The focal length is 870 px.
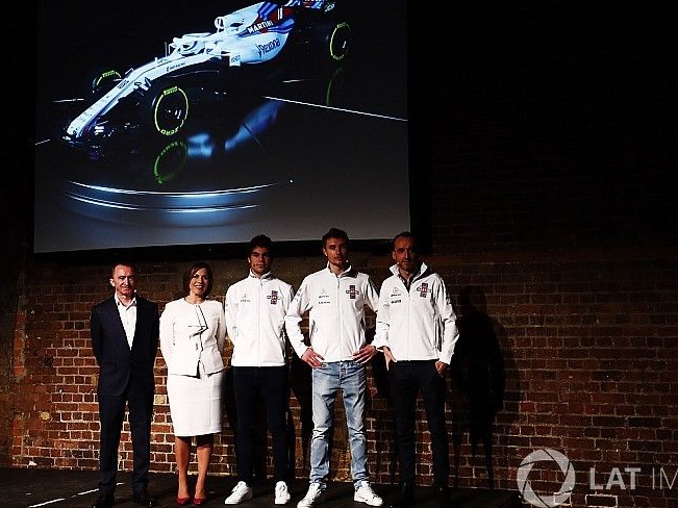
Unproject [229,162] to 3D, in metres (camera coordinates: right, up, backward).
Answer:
(-0.80, 0.67, -6.40)

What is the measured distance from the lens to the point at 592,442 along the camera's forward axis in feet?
18.0

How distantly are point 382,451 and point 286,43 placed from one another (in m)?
2.98

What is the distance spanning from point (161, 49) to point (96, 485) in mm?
3242

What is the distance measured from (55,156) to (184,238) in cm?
134

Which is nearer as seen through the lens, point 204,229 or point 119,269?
point 119,269

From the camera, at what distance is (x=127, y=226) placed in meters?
6.65

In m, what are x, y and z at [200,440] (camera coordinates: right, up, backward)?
(-0.85, -1.15, -5.38)

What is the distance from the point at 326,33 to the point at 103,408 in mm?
2972

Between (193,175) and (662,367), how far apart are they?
3.53 m

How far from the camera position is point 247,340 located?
5.36 meters

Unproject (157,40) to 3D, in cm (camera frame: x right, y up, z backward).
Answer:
(-139, 164, -670)

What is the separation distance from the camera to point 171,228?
653cm

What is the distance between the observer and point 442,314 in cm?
518

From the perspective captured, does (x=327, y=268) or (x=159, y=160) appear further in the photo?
(x=159, y=160)

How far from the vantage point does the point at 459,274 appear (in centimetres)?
589

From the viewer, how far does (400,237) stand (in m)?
5.24

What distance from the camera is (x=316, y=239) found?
6.11m

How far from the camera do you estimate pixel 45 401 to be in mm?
6886

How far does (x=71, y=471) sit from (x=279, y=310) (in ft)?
8.01
